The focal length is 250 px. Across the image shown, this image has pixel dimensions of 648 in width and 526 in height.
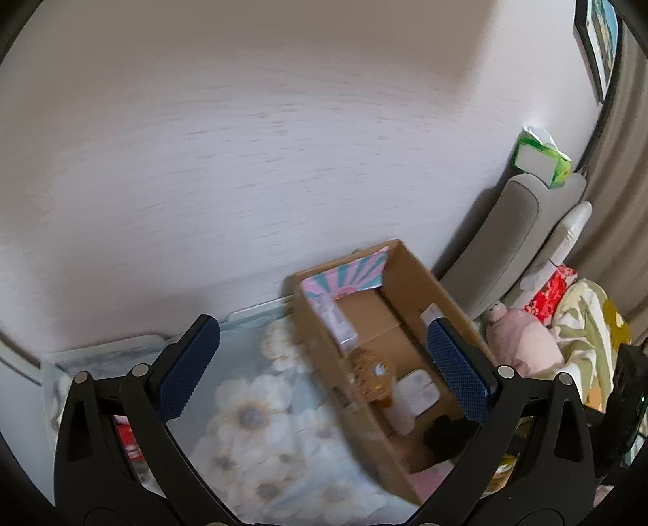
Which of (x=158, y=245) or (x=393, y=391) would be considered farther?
(x=393, y=391)

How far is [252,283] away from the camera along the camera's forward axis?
0.297 m

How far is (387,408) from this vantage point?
26.5 centimetres

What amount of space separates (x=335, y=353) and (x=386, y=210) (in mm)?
179

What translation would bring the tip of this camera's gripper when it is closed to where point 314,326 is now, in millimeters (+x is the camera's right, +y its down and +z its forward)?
(-10, 36, 137)

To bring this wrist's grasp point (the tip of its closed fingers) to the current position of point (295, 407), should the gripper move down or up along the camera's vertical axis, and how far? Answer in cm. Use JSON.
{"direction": "down", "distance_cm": 14.6}

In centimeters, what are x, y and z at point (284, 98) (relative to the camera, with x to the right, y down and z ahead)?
(-3.0, -12.6, 15.9)

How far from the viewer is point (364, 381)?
277mm

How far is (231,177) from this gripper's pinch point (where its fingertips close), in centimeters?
14.6

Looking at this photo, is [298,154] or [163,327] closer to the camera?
[298,154]

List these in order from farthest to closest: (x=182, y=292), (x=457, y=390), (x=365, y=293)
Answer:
(x=365, y=293) → (x=182, y=292) → (x=457, y=390)

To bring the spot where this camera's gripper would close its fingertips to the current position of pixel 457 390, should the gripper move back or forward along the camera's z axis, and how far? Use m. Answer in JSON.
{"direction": "back", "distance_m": 0.056}

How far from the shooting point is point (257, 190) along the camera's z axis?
0.212 metres

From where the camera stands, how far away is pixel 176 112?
0.133 meters

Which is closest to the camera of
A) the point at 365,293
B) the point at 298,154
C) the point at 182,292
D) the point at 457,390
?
the point at 457,390

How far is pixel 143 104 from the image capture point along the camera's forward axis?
0.377 ft

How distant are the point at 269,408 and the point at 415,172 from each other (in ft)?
1.102

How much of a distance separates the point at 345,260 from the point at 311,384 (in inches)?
6.57

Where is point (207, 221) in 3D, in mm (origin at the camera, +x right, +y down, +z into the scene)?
(-108, -38, 213)

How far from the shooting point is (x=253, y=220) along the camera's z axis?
233mm

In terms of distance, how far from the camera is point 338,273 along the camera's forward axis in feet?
1.054

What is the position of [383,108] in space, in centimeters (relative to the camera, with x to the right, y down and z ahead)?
(5.5, -14.2, 19.4)

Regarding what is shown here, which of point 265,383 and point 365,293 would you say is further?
point 365,293

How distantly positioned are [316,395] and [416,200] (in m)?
0.284

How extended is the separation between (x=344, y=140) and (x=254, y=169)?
8.5 cm

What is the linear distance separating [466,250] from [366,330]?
0.239 meters

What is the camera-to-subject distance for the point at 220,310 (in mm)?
310
